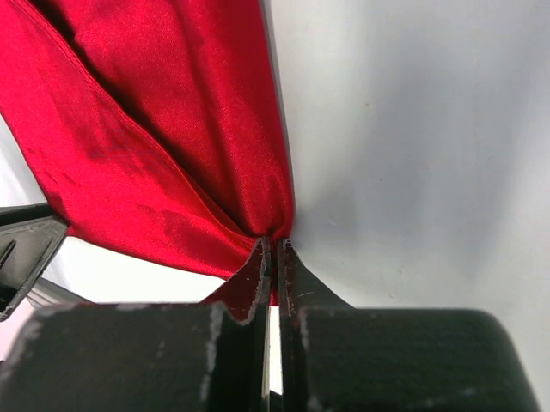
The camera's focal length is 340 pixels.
**i need the depth for pixel (225, 104)**
The estimated depth of pixel (225, 104) from the camera is 5.1 in.

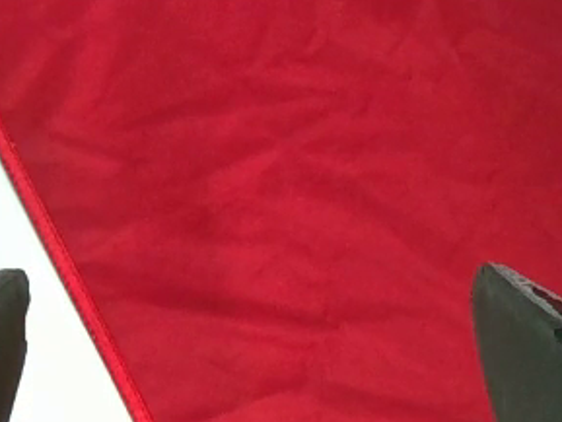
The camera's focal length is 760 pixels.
**i need the depth for pixel (148, 111)**
The estimated depth of pixel (148, 111) from the camera is 14.0 in.

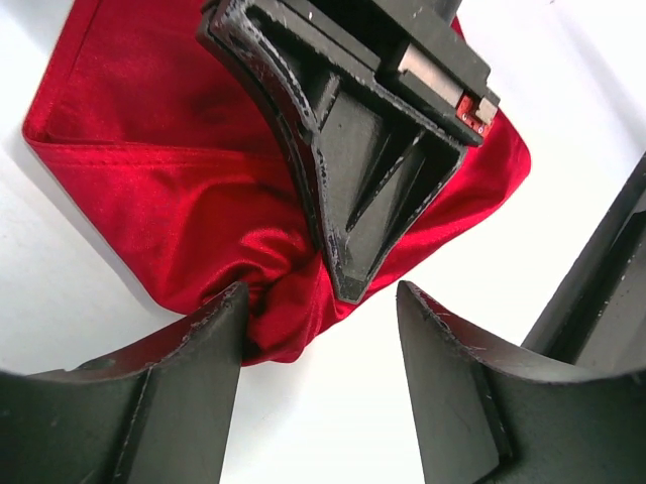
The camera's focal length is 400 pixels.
**i need the depth for pixel (337, 348)**
The estimated depth of pixel (337, 348) from the camera is 7.4 in.

